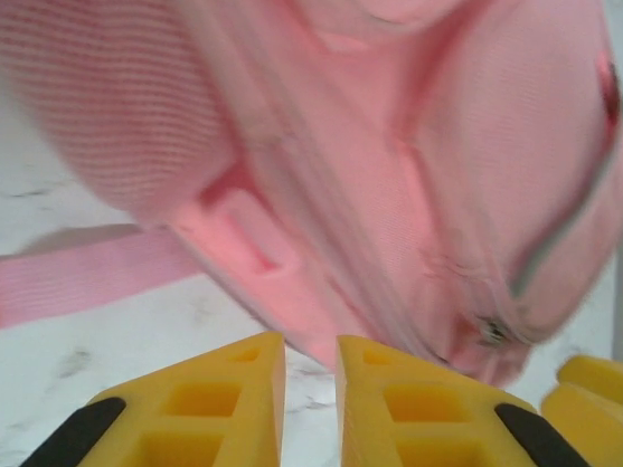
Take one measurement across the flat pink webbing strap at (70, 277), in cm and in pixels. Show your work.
Physical size ~ 2.8 cm
Edges: (62, 246), (79, 311)
Apparent size = sqrt((79 - 62)**2 + (311 - 246)**2) = 67 px
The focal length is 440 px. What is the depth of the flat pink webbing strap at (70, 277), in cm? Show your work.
Distance from the camera = focal length * physical size / apparent size = 440 * 2.8 / 67 = 18.4 cm
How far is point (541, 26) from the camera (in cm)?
18.7
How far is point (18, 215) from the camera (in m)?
0.163
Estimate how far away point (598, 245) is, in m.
0.234
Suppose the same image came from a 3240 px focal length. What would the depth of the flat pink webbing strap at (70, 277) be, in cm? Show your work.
Distance from the camera = focal length * physical size / apparent size = 3240 * 2.8 / 67 = 135.4 cm
